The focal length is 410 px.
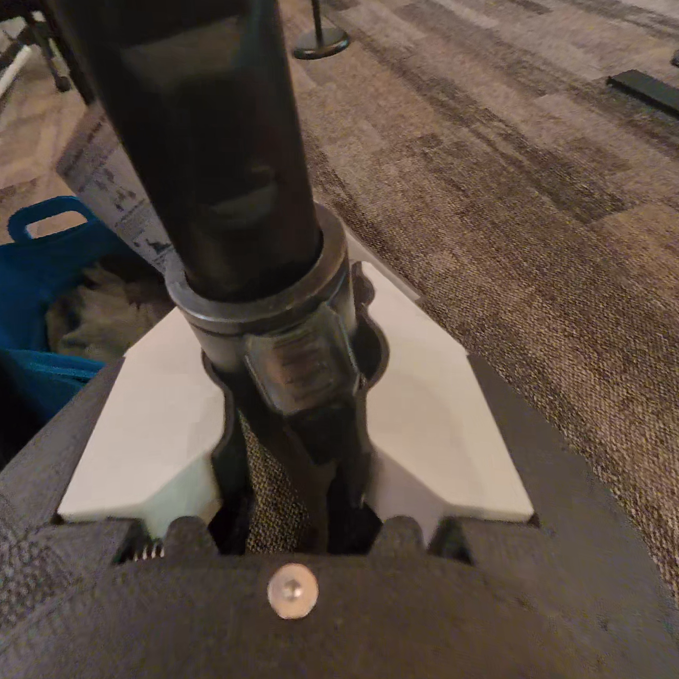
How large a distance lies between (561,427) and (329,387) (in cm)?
71.4

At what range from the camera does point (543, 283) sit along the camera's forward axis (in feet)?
2.773

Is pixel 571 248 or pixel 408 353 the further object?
pixel 571 248

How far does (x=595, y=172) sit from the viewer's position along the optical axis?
1006 mm

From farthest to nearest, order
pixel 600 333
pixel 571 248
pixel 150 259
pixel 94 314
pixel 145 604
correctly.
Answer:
pixel 571 248 > pixel 600 333 > pixel 94 314 > pixel 150 259 > pixel 145 604

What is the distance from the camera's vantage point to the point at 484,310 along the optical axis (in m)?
0.822

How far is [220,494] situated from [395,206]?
1022mm

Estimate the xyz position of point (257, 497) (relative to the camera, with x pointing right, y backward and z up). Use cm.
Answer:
(-13.4, -67.1, -24.9)

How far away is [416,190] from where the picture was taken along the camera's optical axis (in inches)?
41.00

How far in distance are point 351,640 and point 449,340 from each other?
66 millimetres

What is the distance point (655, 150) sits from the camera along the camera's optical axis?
102.8cm

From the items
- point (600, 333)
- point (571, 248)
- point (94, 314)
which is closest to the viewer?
point (94, 314)

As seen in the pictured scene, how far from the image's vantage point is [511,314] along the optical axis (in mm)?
812

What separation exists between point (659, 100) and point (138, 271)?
1.330m

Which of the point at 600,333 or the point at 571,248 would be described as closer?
the point at 600,333

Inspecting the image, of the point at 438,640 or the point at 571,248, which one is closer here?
the point at 438,640

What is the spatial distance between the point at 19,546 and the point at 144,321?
0.667 meters

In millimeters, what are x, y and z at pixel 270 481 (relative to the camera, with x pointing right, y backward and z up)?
(-115, -683, -229)

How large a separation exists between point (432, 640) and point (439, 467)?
1.05 inches

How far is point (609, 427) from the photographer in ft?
2.261

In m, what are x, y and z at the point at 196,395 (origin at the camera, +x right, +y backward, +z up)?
(-0.028, -0.080, -0.011)

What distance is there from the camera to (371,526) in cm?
16.4

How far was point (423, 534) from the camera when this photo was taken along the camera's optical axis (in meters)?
0.069
